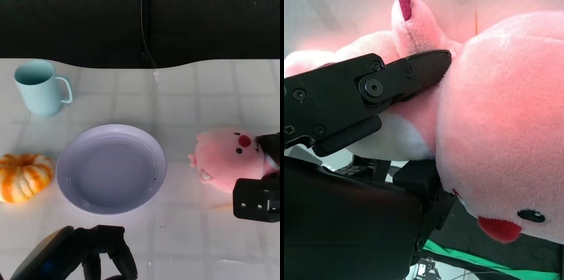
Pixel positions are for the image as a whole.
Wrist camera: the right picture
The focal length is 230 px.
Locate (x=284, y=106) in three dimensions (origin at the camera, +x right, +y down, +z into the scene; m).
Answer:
(-0.040, -0.010, 0.066)

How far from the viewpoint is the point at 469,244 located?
2.406 ft

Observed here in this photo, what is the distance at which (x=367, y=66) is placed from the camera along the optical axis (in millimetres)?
80

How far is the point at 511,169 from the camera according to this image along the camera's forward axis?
0.07 meters

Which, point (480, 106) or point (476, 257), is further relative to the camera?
point (476, 257)

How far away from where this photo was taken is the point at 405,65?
0.09m

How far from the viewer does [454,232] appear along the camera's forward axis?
2.459 feet

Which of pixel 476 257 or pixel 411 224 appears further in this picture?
pixel 476 257

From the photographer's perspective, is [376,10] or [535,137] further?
[376,10]

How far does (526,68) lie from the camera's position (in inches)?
2.89

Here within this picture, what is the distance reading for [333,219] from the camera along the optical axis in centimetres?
6.0

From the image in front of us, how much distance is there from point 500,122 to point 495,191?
2.5 centimetres

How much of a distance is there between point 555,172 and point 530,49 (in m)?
0.04

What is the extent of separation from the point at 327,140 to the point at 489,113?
0.05m

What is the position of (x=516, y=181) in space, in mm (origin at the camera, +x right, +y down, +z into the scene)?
(30, 14, 74)

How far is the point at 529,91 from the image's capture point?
71 millimetres
